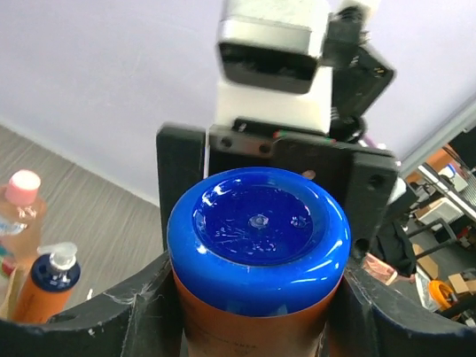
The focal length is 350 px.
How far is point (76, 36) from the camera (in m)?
0.622
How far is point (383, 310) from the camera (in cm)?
7.9
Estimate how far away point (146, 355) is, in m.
0.088
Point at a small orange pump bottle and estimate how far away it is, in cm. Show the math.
Location: (50, 282)
Edges: (29, 275), (69, 295)
Apparent size = √((69 - 29)² + (295 - 275)²) = 45 px
Physical size ≈ 5.2 cm
Distance = focal length · physical size / apparent size = 350 · 5.2 / 45 = 40.4 cm
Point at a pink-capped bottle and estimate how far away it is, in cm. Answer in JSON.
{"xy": [22, 206], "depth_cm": 41.8}
